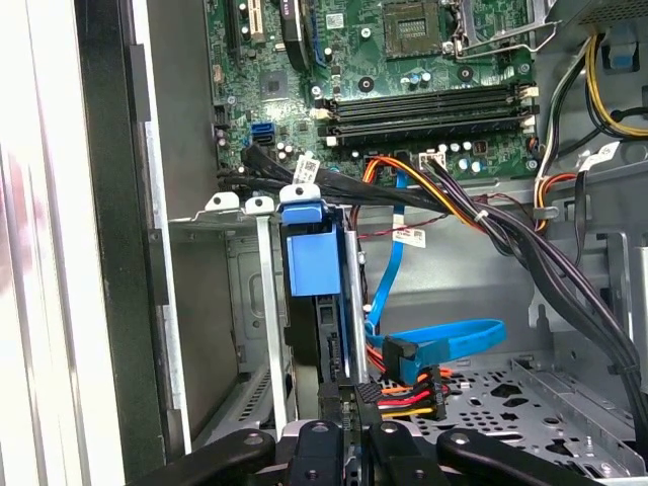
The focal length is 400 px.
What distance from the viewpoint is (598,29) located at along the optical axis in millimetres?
279

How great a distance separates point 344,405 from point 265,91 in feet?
0.828

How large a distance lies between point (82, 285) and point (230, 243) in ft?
0.457

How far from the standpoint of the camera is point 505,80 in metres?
0.302

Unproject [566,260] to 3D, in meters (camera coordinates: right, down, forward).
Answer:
(0.140, 0.008, 0.227)

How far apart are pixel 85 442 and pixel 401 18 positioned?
1.451 ft

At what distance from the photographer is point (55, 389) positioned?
0.352 metres

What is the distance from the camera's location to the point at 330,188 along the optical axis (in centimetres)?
24.6

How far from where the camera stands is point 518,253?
24.1cm

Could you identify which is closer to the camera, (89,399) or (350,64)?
(350,64)

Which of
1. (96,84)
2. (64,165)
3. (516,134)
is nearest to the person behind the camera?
(96,84)

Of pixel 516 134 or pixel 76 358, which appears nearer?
pixel 516 134

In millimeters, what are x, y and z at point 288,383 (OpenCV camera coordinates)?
(-15, 61, 181)

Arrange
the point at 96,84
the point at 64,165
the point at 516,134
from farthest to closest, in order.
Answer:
the point at 64,165 > the point at 516,134 > the point at 96,84

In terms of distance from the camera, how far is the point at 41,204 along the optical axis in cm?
34.8

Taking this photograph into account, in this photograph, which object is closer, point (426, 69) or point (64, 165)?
point (426, 69)

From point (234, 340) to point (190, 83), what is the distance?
194 mm

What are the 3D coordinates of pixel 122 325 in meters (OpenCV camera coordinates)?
(-0.081, 0.032, 0.162)

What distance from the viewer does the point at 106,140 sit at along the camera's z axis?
0.527 feet

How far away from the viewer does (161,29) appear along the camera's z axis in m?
0.214

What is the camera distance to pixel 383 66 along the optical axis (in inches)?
12.12

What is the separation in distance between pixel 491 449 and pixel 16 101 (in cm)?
43.5

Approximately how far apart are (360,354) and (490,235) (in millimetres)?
124
